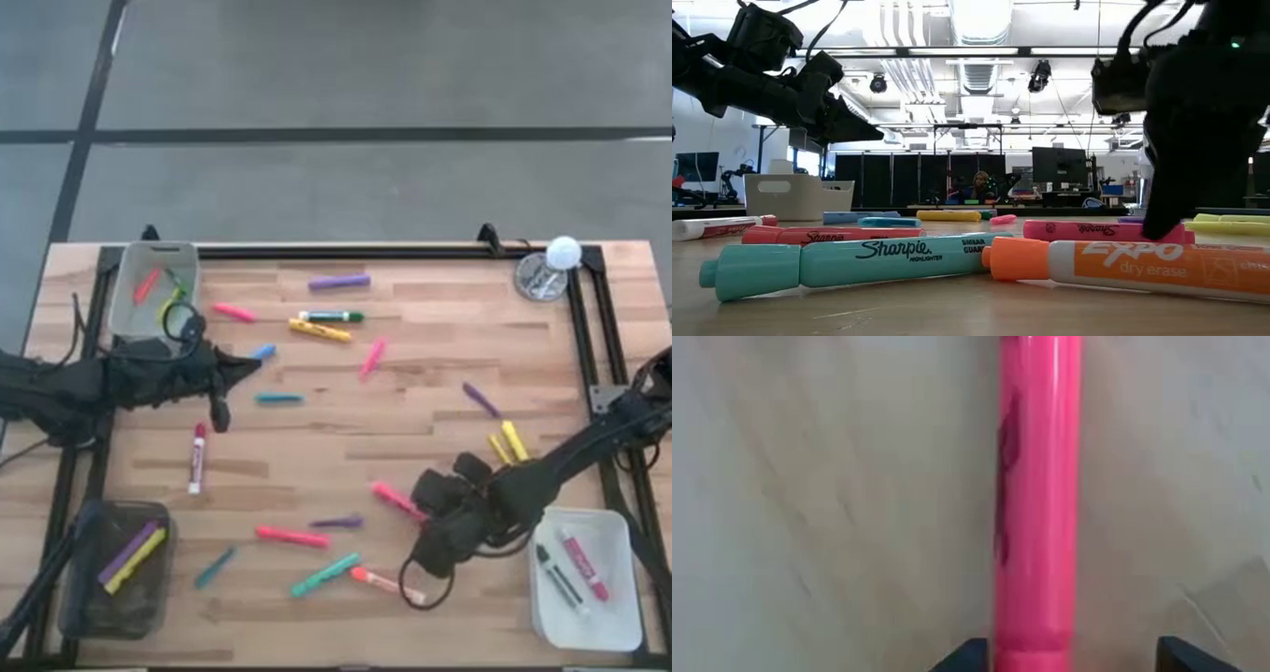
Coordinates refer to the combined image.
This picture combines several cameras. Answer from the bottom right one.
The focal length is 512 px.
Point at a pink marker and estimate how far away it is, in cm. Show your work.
Location: (1037, 535)
Endpoints: (995, 543), (1075, 545)
Span in pixels = √((1075 - 995)² + (545 - 543)²) = 80 px
Physical span ≈ 1.7 cm
Distance from the camera = focal length · physical span / span in pixels = 512 · 1.7 / 80 = 10.9 cm
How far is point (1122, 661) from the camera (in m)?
0.12
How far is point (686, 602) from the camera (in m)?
0.13
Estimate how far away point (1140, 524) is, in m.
0.12
